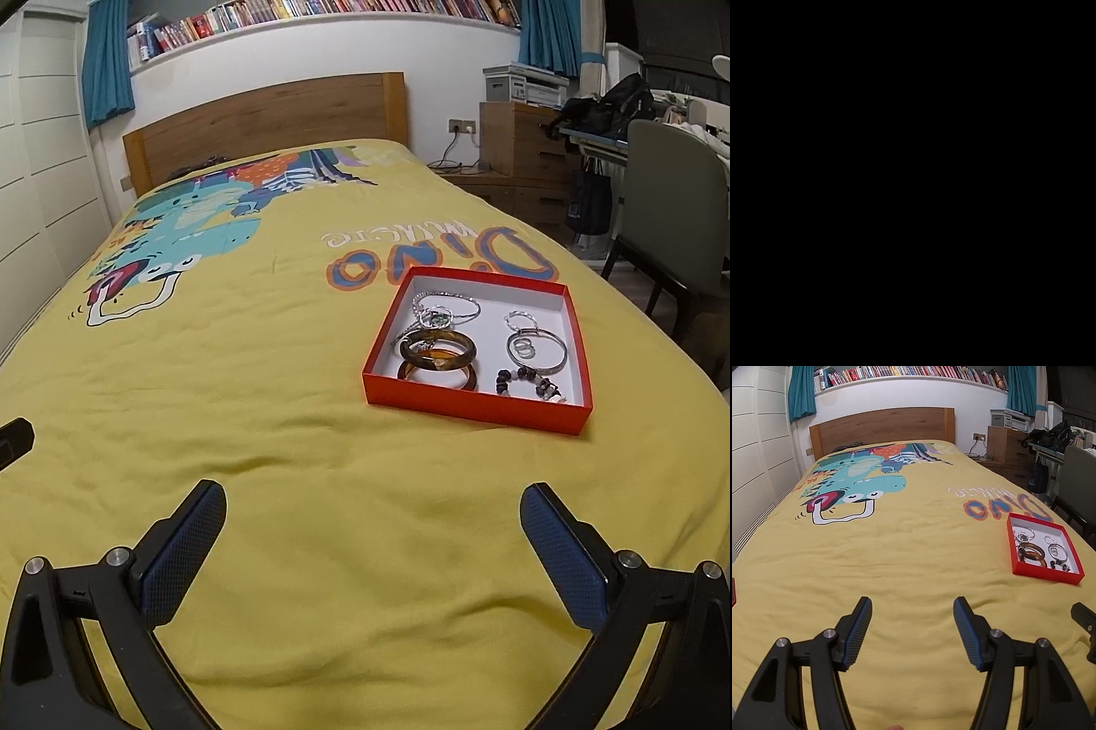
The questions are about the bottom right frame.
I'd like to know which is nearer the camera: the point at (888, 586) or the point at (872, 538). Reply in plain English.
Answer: That would be the point at (888, 586).
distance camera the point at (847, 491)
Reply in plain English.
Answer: 0.700 m, roughly.
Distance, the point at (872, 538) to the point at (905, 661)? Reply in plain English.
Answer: ~0.299 m
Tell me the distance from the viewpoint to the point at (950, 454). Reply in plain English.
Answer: Somewhere near 1.215 m.
